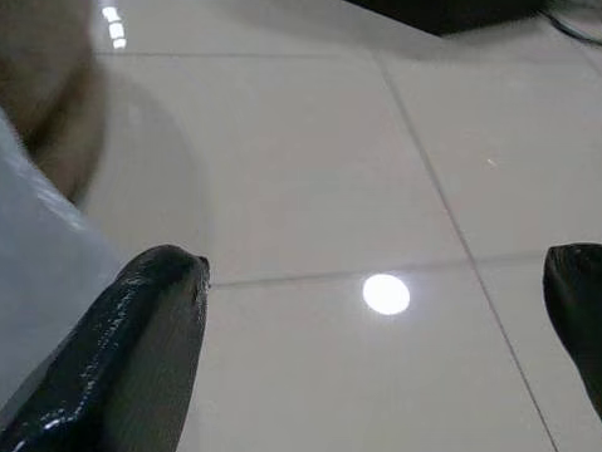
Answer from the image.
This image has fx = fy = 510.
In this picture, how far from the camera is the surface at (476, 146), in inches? I'd say 35.2 inches.
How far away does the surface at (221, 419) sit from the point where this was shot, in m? 0.536 meters or so.
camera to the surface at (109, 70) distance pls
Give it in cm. 91.5 centimeters from the camera.
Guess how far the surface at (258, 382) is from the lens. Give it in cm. The surface at (258, 382) sits about 56.7 centimeters away.
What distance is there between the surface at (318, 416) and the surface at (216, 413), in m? 0.107 meters
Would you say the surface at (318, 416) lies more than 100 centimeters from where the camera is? No
